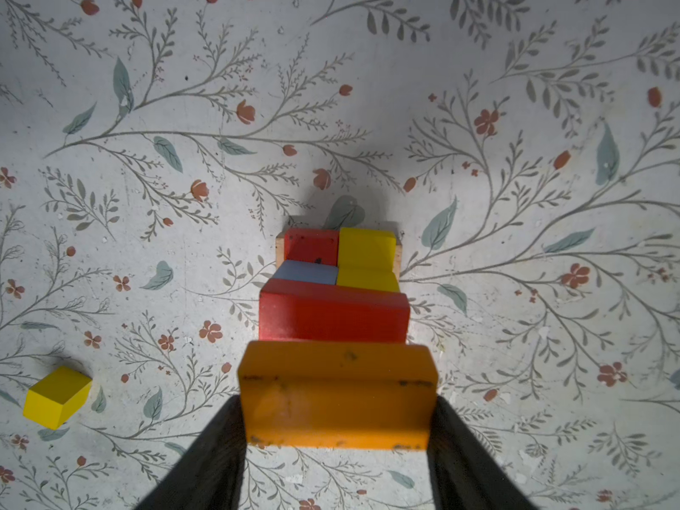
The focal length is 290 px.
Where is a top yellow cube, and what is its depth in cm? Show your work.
Position in the image: (366, 247)
Edges: (339, 247), (394, 252)
Apparent size = √((394 - 339)² + (252 - 247)²) = 55 px
Actual size ≈ 3.0 cm
Depth = focal length × actual size / apparent size = 290 × 3.0 / 55 = 15.8 cm
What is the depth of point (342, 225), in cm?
17.9
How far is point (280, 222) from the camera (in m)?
0.181
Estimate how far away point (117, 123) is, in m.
0.172
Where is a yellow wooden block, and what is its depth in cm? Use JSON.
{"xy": [57, 395], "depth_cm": 20.3}
